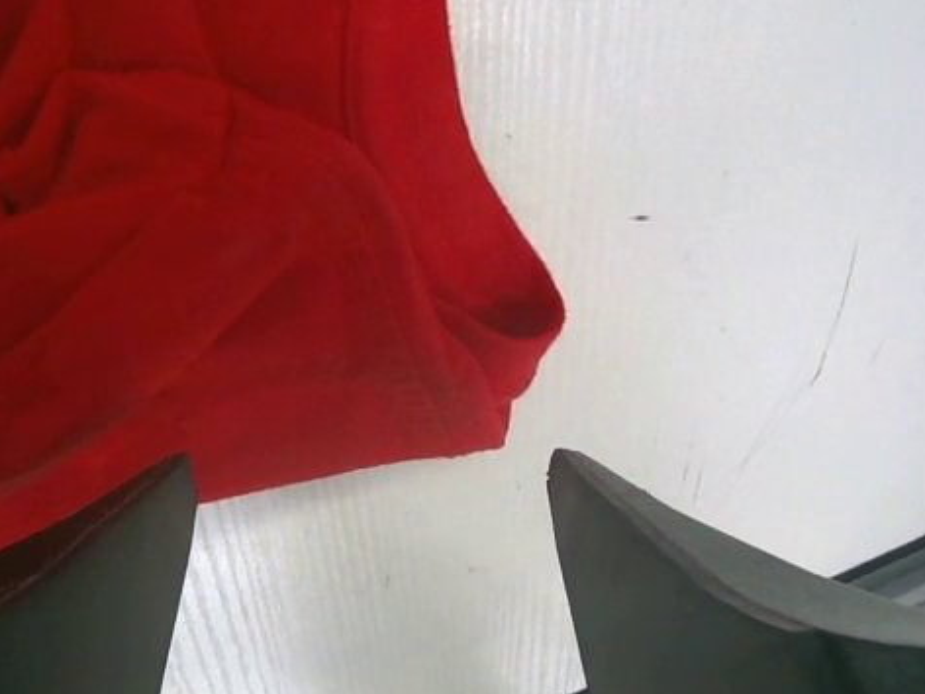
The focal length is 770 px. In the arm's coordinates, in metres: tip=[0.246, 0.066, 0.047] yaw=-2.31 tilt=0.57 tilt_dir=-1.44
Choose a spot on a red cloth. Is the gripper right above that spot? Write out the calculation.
Red cloth: pixel (120, 189)
Going straight down, the gripper lands at: (326, 413)
Gap right in the picture: about -0.037 m
Gap up in the picture: about 0.054 m
Picture right, in the arm's axes = (cos(yaw), sin(yaw)) = (cos(-2.31), sin(-2.31)) = (-0.674, -0.739)
Picture up, in the arm's axes = (-sin(yaw), cos(yaw)) = (0.739, -0.674)
Move = gap right * picture right + gap up * picture up = -0.037 * (-0.674, -0.739) + 0.054 * (0.739, -0.674) = (0.065, -0.009) m
Target = tip + move = (0.246, 0.066) + (0.065, -0.009) = (0.311, 0.057) m
Distance to move = sqrt(0.065^2 + (-0.009)^2) = 0.066 m
Lined up (within 0.02 m)? 0.066 >= 0.02, so no
